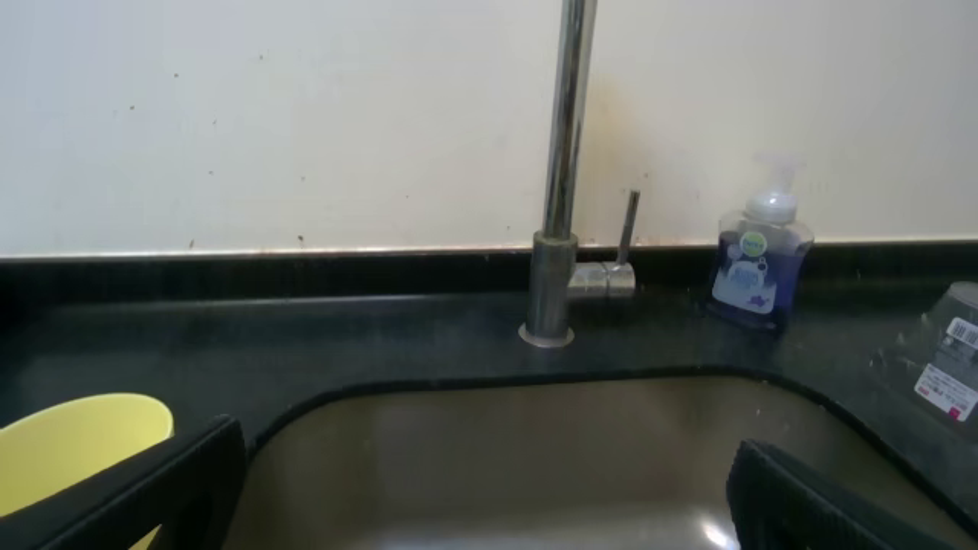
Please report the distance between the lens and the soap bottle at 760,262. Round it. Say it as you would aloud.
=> Forty-five centimetres.
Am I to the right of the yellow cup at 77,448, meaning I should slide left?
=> Yes.
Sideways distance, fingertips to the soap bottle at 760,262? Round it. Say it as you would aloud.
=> Right by twenty-four centimetres.
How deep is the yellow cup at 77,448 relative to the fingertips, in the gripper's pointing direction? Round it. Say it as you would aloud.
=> Ten centimetres.
